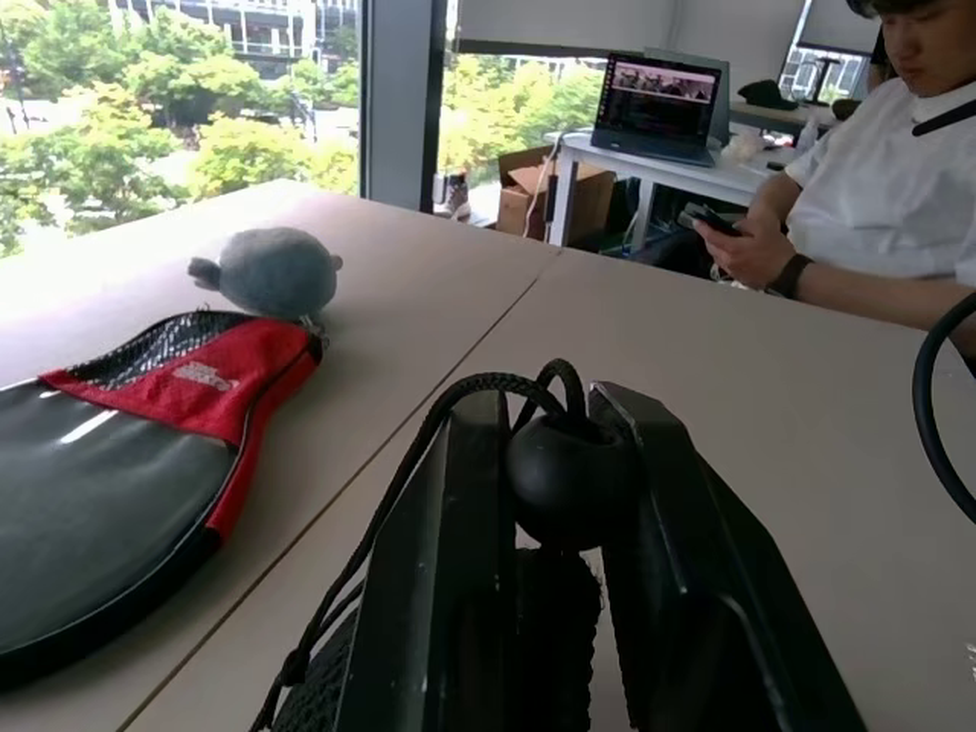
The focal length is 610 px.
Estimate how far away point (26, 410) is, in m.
0.306
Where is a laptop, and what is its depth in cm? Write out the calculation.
Pixel: (648, 92)
Opposite edges: (601, 98), (711, 117)
Size in pixels = √((711 - 601)² + (117 - 98)²) = 112 px
Actual size ≈ 23.9 cm
Depth = focal length × actual size / size in pixels = 610 × 23.9 / 112 = 130.2 cm
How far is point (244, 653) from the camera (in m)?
0.225
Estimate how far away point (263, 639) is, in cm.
23.0
